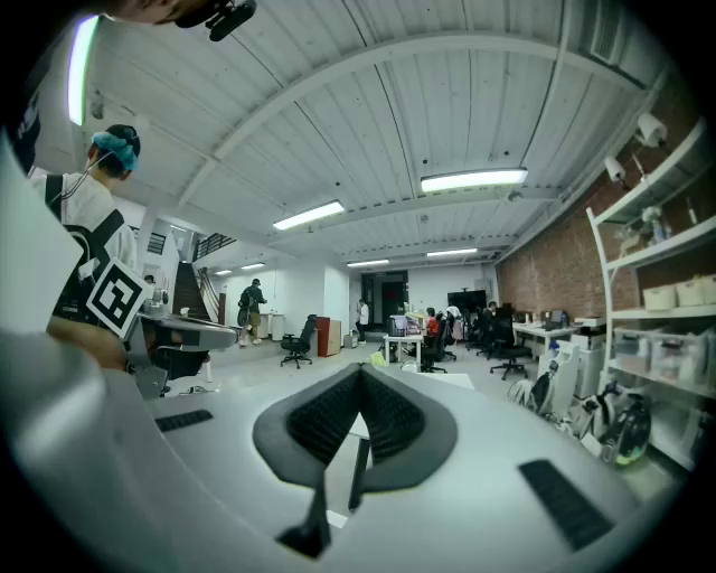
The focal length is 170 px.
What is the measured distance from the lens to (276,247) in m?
4.215

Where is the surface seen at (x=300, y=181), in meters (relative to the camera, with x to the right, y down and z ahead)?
(-0.807, -1.403, 2.041)

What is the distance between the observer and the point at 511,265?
11.576 feet

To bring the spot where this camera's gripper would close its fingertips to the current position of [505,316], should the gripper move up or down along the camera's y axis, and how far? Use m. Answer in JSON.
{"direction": "down", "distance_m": 0.522}

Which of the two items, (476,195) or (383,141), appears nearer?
(383,141)

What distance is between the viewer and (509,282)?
3699mm

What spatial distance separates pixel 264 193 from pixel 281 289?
3328 millimetres

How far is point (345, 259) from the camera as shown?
202.29 inches

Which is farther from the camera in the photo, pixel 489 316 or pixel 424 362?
pixel 489 316

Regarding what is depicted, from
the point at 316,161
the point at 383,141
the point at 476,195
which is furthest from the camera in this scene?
the point at 476,195

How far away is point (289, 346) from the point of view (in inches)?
128.59

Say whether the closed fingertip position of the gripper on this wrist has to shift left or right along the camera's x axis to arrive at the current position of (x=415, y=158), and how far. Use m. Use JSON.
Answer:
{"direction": "right", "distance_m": 0.658}

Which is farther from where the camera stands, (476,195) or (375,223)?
(375,223)

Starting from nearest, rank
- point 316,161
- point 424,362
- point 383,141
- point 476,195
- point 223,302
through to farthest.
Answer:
point 383,141 → point 316,161 → point 476,195 → point 424,362 → point 223,302

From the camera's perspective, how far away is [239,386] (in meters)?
1.982

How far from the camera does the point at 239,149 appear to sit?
4.464 feet

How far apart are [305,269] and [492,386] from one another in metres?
4.845

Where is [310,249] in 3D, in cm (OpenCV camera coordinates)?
(-140.6, -101.9, 469.8)

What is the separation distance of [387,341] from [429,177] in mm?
2300

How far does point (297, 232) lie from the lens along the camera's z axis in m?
3.264

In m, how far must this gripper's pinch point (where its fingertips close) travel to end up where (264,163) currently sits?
2.454

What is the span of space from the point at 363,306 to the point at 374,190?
3.655 m

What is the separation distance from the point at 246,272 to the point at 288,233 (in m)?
3.783

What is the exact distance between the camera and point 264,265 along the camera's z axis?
543.0 centimetres

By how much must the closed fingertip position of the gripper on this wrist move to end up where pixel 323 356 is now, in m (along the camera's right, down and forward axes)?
(-0.875, 1.728, 3.856)

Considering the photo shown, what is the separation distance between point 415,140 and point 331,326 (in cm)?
398.1

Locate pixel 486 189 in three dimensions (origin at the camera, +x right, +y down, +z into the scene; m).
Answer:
(1.860, -1.396, 1.957)
